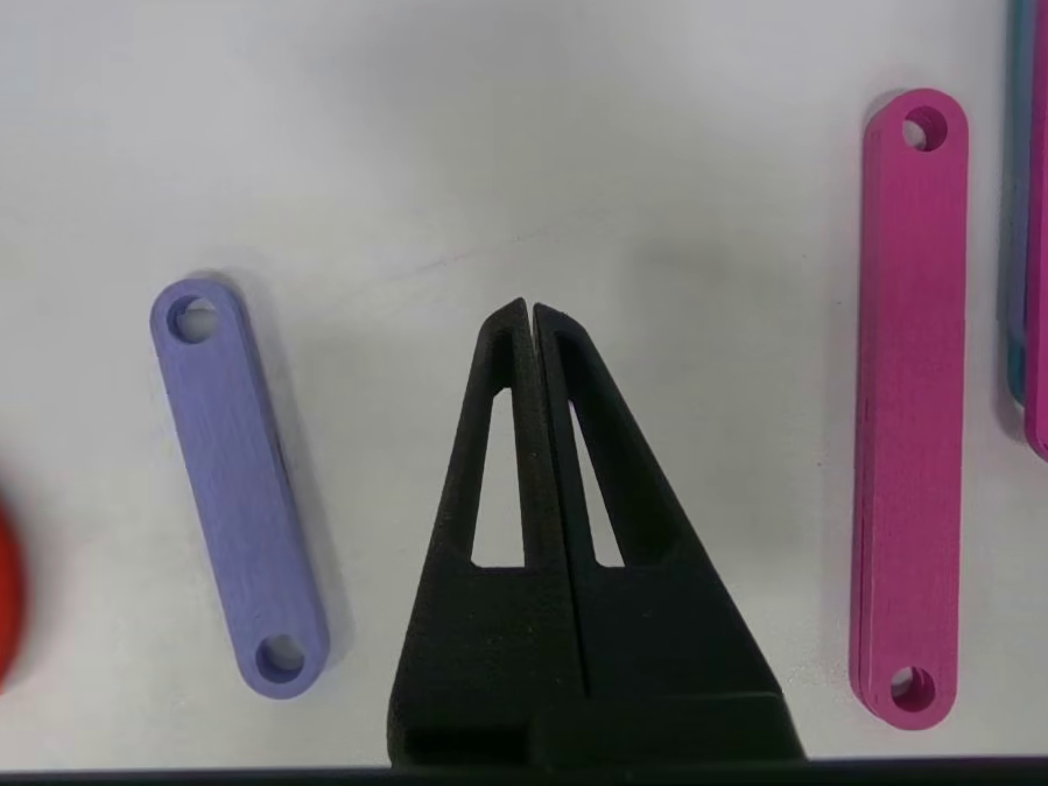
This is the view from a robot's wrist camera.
How wide should I open the fingers to get around the pink strip at x=911, y=350? In mm, please. 20 mm
distance from camera to the pink strip at x=911, y=350? In mm, please. 150 mm
What's the span of the pink strip at x=911, y=350 along its longest direction? In mm, please. 128 mm
